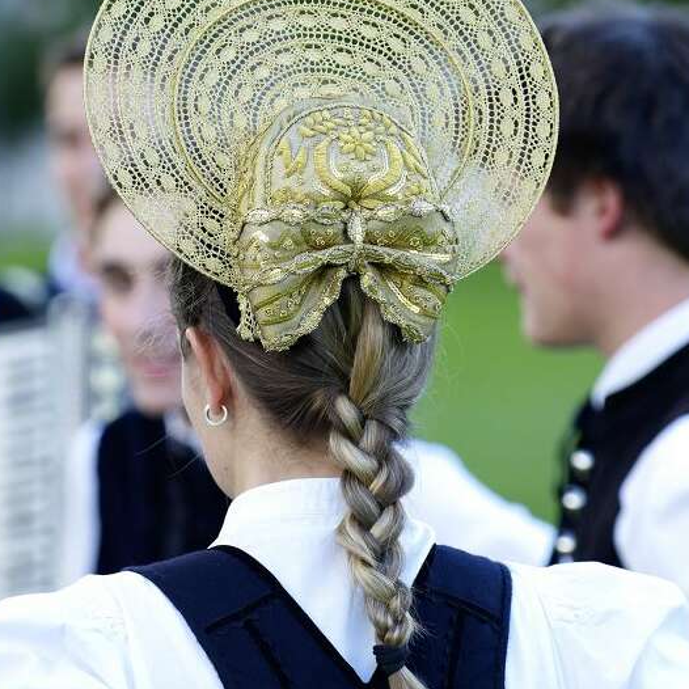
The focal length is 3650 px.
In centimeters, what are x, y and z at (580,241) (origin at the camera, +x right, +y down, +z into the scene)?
(36, -16, 551)

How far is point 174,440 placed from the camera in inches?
241

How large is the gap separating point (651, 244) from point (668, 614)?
1873mm

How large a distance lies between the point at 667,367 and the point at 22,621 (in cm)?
222

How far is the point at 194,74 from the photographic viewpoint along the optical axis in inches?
143

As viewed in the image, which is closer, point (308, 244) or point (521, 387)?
point (308, 244)

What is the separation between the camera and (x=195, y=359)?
146 inches

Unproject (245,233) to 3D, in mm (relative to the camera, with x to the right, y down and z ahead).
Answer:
(-95, -106, 3504)

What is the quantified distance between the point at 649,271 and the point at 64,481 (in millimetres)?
2342

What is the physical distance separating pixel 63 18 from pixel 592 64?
12.8m

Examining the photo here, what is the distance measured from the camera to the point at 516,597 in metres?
3.66

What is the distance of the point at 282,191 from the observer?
3493mm

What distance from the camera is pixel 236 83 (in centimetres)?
362

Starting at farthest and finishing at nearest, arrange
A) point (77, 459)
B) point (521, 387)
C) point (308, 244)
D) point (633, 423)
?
1. point (521, 387)
2. point (77, 459)
3. point (633, 423)
4. point (308, 244)

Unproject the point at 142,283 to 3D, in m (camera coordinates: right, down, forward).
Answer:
(-0.36, -0.11, 6.48)

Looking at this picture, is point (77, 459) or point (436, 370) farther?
point (77, 459)

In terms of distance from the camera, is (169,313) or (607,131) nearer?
(169,313)

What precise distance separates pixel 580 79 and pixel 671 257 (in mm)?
304

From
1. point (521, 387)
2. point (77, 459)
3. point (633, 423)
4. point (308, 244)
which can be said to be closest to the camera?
point (308, 244)

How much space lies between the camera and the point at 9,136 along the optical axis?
2310 inches

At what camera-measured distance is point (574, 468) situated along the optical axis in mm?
5675

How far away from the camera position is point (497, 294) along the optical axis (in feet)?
170

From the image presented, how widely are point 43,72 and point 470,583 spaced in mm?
5886
